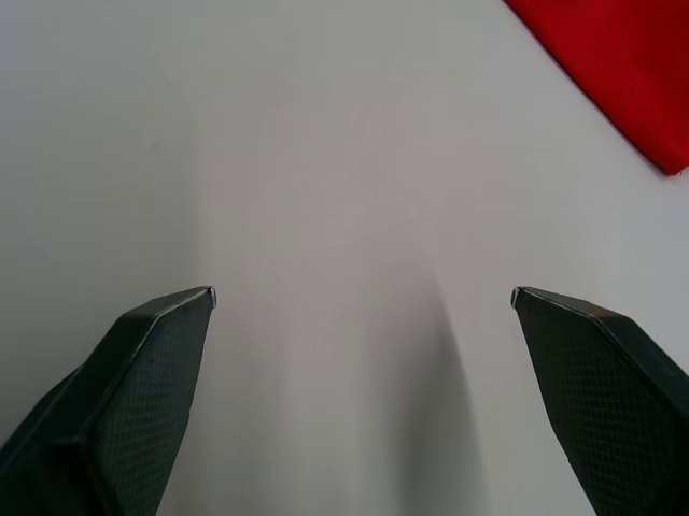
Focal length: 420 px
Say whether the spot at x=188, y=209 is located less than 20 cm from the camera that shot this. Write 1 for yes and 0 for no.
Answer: 1
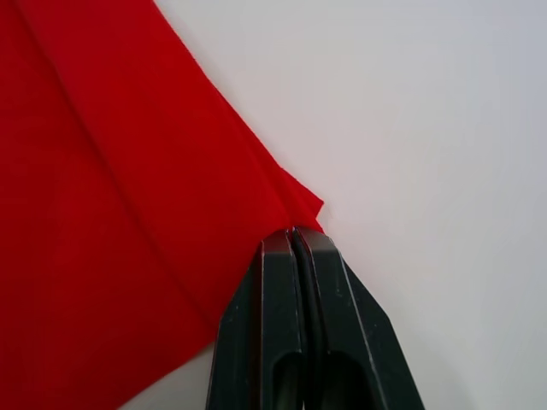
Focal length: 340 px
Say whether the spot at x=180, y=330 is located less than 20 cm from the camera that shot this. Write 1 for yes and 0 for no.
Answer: 1
